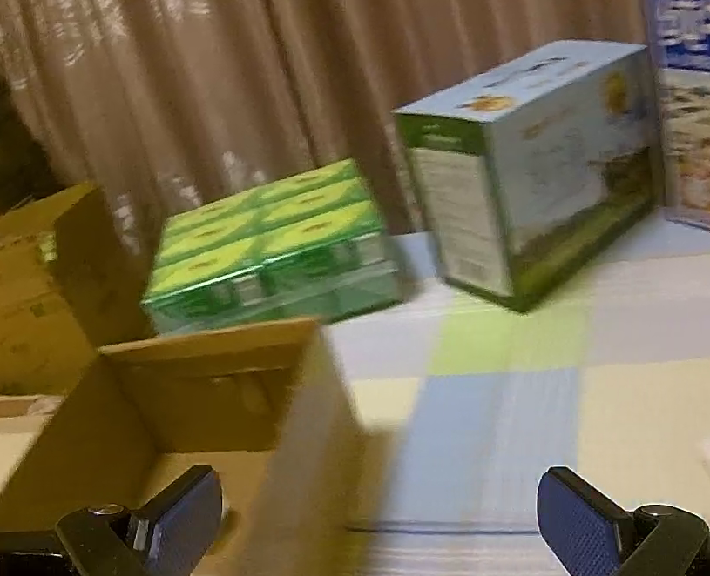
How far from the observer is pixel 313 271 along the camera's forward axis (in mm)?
672

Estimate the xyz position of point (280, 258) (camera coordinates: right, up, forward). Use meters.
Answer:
(-0.076, 0.030, 0.662)

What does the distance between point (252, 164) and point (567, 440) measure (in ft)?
4.795

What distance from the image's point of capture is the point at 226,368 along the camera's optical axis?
516 millimetres

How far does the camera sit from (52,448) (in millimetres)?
456

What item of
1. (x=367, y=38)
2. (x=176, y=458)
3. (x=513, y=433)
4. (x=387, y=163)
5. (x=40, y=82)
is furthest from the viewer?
(x=40, y=82)

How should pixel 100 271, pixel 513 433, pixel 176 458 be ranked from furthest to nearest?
pixel 100 271 → pixel 176 458 → pixel 513 433

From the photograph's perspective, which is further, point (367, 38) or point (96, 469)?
point (367, 38)

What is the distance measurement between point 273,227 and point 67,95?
1.417 meters

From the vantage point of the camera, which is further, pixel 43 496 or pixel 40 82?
pixel 40 82

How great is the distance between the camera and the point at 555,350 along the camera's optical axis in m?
0.569

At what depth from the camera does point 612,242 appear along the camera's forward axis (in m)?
0.688

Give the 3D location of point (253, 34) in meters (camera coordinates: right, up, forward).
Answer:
(-0.261, 0.651, 1.569)

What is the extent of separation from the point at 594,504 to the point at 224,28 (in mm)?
1680

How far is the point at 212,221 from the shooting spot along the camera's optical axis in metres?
0.806

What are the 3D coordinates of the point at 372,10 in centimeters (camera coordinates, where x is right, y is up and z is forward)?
(3.7, 66.9, 146.6)

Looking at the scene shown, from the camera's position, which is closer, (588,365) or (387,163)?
(588,365)

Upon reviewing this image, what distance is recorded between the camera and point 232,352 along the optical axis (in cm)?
50.6

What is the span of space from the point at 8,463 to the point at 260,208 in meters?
0.799

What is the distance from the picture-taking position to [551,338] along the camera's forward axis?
1.916ft

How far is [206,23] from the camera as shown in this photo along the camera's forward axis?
156.8 centimetres

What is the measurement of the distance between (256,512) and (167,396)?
253 millimetres

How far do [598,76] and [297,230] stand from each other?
359 mm
